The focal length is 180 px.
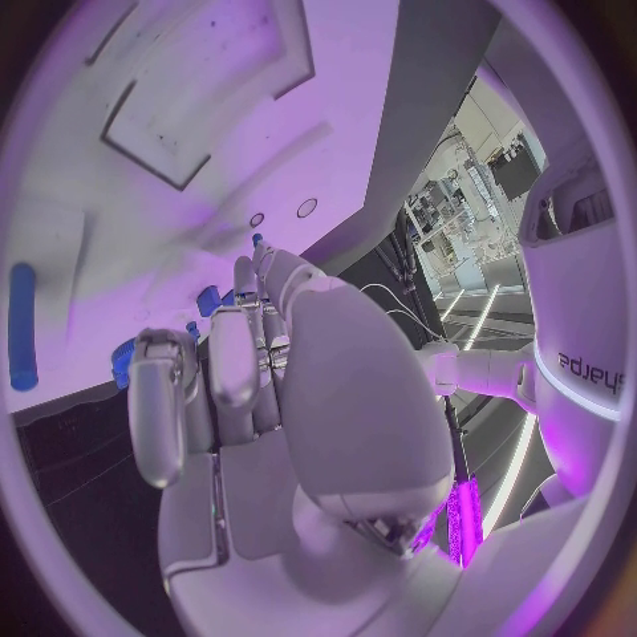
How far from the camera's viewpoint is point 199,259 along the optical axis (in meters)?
0.12

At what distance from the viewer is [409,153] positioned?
0.17m

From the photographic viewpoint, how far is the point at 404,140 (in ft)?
0.47

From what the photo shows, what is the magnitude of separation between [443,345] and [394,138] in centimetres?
42.9

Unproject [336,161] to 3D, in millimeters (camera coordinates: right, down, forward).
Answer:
(20, -105, 127)

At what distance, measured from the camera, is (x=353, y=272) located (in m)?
0.66

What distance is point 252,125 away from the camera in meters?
0.07

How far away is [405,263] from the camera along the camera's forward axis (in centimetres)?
64.3

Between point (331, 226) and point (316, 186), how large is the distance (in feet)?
0.33

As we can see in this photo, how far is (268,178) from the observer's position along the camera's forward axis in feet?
0.34

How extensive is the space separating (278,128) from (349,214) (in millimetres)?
189

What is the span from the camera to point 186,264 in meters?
0.12

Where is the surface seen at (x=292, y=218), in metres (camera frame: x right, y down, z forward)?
(-0.019, -0.076, 0.160)

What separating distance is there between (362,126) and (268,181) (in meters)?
0.08

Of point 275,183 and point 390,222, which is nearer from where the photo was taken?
point 275,183

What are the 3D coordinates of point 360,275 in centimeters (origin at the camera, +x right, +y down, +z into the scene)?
(18.5, -13.0, 66.3)

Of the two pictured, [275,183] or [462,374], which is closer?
[275,183]

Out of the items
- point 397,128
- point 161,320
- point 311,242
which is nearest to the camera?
point 397,128

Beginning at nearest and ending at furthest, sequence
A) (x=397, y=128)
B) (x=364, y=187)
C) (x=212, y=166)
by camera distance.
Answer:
(x=212, y=166) → (x=397, y=128) → (x=364, y=187)

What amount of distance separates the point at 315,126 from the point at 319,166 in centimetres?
3.5

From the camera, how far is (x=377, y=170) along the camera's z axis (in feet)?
0.58

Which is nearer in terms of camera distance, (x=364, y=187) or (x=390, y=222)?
(x=364, y=187)

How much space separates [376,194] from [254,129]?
0.22 metres
